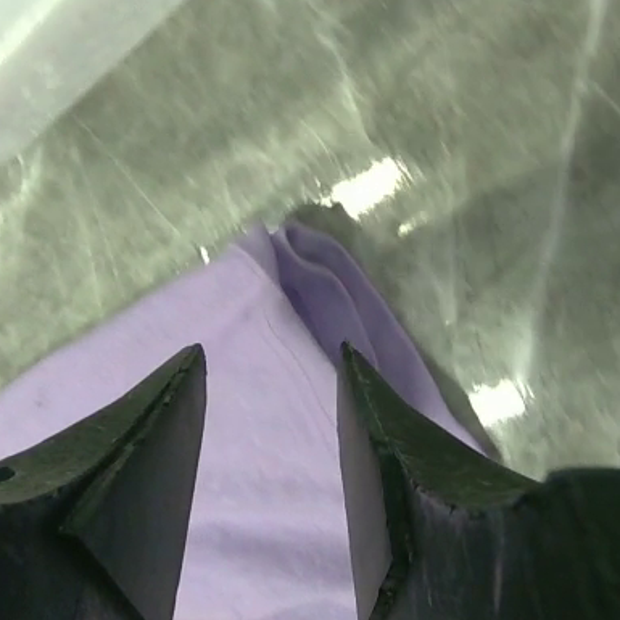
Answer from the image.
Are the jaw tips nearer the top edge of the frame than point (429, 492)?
yes
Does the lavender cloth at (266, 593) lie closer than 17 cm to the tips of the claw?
yes
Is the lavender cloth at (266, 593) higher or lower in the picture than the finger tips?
lower
